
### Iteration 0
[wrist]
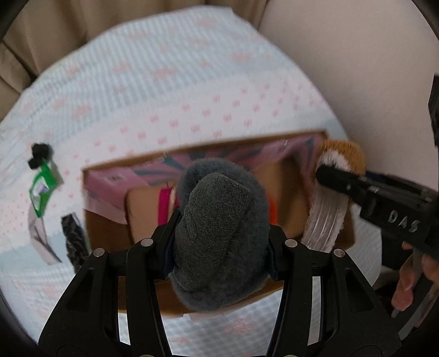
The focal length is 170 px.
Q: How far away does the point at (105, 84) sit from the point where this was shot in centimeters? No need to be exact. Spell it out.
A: twenty-eight centimetres

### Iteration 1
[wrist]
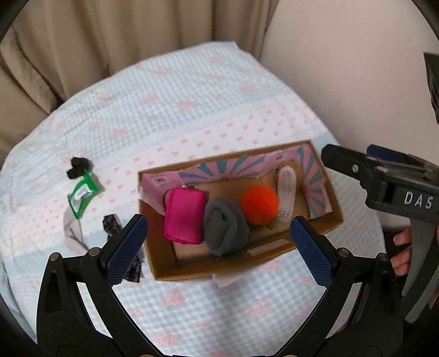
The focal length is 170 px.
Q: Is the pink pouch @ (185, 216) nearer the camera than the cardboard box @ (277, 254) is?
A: no
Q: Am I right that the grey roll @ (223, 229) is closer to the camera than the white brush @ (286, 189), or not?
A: yes
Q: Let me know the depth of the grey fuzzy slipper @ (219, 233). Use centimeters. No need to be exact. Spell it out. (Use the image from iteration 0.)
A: seven centimetres
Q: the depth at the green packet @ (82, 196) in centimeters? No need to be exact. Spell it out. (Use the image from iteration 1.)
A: twenty-nine centimetres
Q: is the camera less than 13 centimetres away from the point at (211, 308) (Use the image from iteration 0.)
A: yes
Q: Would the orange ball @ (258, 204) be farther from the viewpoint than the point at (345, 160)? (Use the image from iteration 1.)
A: yes
